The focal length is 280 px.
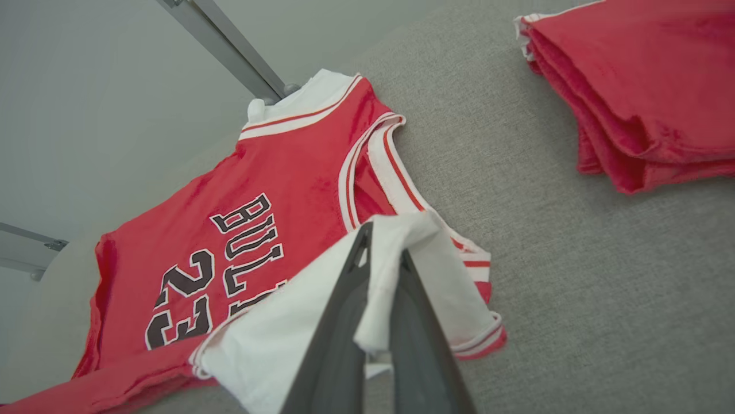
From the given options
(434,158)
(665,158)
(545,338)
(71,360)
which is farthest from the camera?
(71,360)

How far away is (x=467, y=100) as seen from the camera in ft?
0.756

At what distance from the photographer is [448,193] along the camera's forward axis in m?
0.199

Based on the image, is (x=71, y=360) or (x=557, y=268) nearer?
(x=557, y=268)

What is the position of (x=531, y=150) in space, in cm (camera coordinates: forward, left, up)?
(18.9, -11.1, 3.7)

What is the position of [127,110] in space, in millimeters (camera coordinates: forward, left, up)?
(634, 550, 220)

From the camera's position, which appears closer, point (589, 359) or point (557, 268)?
point (589, 359)

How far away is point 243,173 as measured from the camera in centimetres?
30.0

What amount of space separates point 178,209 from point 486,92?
0.357 meters

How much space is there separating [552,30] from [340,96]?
18.6cm

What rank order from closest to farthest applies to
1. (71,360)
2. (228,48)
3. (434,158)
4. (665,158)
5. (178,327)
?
1. (665,158)
2. (434,158)
3. (178,327)
4. (71,360)
5. (228,48)

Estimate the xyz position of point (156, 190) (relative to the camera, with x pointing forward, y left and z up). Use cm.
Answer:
(40.8, 30.8, 2.2)

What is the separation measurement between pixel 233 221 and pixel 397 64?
0.766ft

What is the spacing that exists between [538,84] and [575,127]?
0.158 feet

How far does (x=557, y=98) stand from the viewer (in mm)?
197

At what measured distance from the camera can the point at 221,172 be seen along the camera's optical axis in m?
0.334

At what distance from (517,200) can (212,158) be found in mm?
361

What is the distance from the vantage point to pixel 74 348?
0.317 meters

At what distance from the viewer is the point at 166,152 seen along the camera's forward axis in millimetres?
749

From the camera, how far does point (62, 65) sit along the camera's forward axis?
0.527 m

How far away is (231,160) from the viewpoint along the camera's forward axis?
1.097 feet

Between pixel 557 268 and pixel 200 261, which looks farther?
pixel 200 261

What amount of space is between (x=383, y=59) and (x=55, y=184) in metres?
1.030
